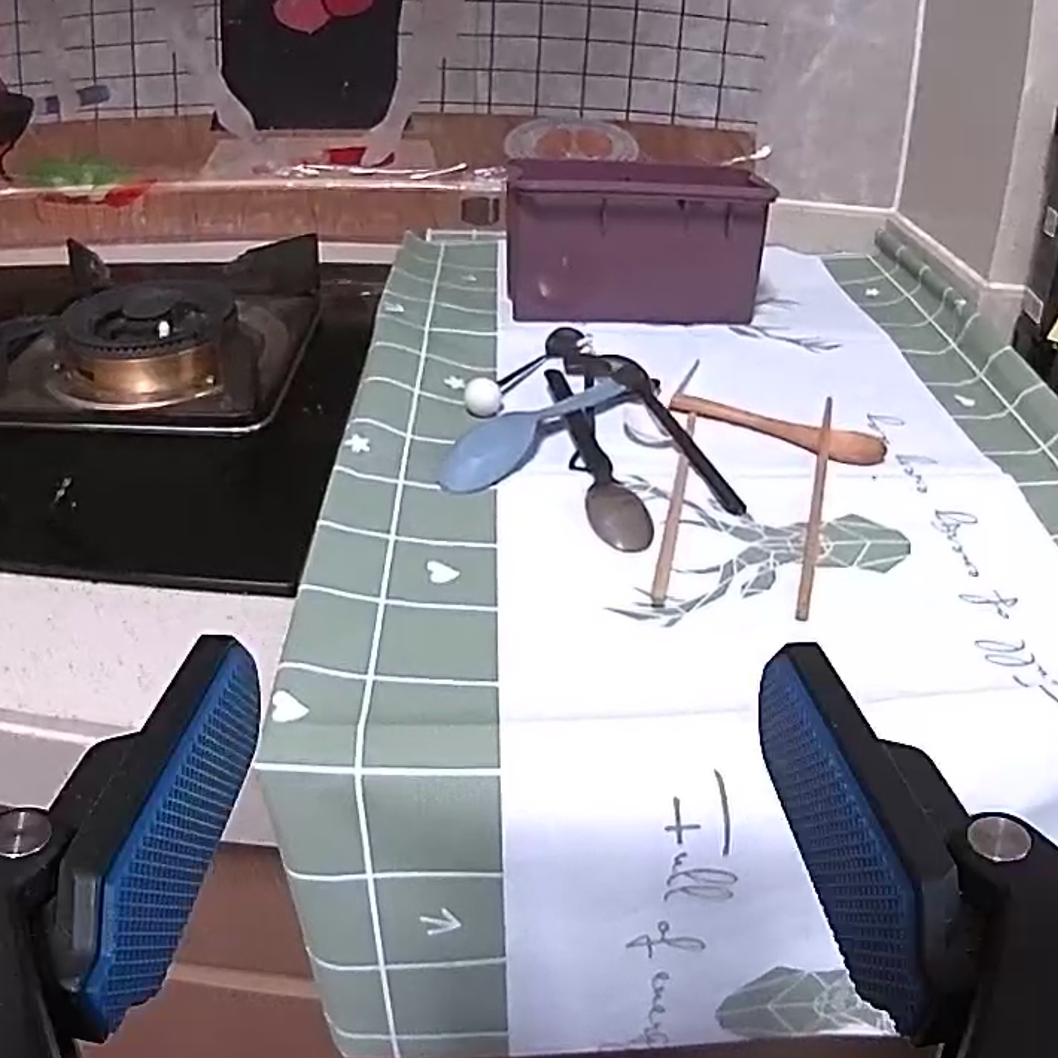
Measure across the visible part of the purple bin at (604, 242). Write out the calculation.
Real size ~ 18.7 cm
Edges: (506, 238), (762, 246)
Apparent size = sqrt((762 - 506)**2 + (246 - 238)**2) = 256 px
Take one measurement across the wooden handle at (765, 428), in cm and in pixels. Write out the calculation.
Real size ~ 13.0 cm
Edges: (673, 409), (884, 454)
Apparent size = sqrt((884 - 673)**2 + (454 - 409)**2) = 216 px
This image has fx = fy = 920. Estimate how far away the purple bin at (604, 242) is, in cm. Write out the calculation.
Depth = focal length * real size / apparent size = 920 * 18.7 / 256 = 67.2 cm
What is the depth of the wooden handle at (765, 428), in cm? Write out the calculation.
Depth = focal length * real size / apparent size = 920 * 13.0 / 216 = 55.4 cm
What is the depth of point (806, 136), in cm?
78.7
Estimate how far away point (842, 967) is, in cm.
32.5
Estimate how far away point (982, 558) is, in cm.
42.0
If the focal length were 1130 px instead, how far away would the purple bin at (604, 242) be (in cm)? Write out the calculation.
Depth = focal length * real size / apparent size = 1130 * 18.7 / 256 = 82.5 cm
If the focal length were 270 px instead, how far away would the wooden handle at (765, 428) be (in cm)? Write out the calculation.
Depth = focal length * real size / apparent size = 270 * 13.0 / 216 = 16.2 cm
